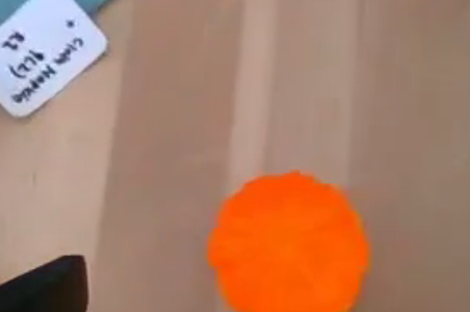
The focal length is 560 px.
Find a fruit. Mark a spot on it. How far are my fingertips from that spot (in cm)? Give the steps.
Where the fingertips would meet: at (291, 283), depth ≈ 11.0 cm
Fruit: at (287, 252), depth ≈ 16.4 cm
Ahead = object depth - fingertip depth = 16.4 - 11.0 = 5.4 cm
Right of the fingertips ≈ 0.4 cm
Down from the fingertips ≈ 0.1 cm
Total distance = √(ahead² + right² + down²) = √(5.4² + 0.4² + 0.1²) = 5.4 cm
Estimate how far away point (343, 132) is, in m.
0.208
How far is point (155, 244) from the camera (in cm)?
20.2
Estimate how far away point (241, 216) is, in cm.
17.1
